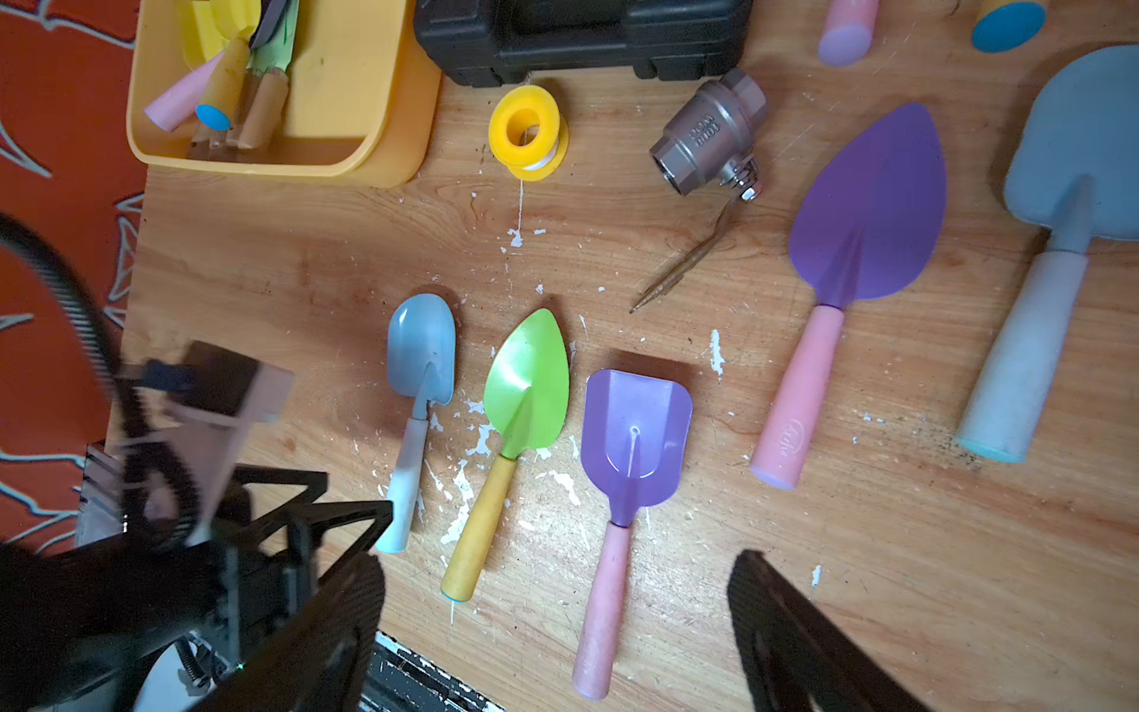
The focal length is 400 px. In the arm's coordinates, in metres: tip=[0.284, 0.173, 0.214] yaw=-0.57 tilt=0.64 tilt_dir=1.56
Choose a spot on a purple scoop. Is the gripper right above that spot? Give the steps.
Purple scoop: pixel (638, 409)
Spot straight below the gripper: (661, 447)
Offset right in the image ≈ -0.015 m
Offset up in the image ≈ 0.024 m
Image right, in the arm's axes = (cos(yaw), sin(yaw)) = (cos(-0.57), sin(-0.57)) = (0.842, -0.540)
Image up, in the arm's axes = (-sin(yaw), cos(yaw)) = (0.540, 0.842)
Move = offset right × image right + offset up × image up = -0.015 × (0.842, -0.540) + 0.024 × (0.540, 0.842) = (0.000, 0.028) m
New position = tip + move = (0.284, 0.173) + (0.000, 0.028) = (0.284, 0.201) m
Distance to move = √(0.000² + 0.028²) = 0.028 m
Lined up (within 0.02 m)? 0.028 ≥ 0.02, so no
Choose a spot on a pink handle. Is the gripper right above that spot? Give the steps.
Pink handle: pixel (789, 428)
Spot straight below the gripper: (661, 447)
Offset right in the image ≈ 0.073 m
Offset up in the image ≈ 0.018 m
Image right, in the arm's axes = (cos(yaw), sin(yaw)) = (cos(-0.57), sin(-0.57)) = (0.842, -0.540)
Image up, in the arm's axes = (-sin(yaw), cos(yaw)) = (0.540, 0.842)
Move = offset right × image right + offset up × image up = 0.073 × (0.842, -0.540) + 0.018 × (0.540, 0.842) = (0.071, -0.024) m
New position = tip + move = (0.284, 0.173) + (0.071, -0.024) = (0.355, 0.149) m
Distance to move = √(0.071² + (-0.024)²) = 0.075 m
Lined up (within 0.02 m)? 0.075 ≥ 0.02, so no
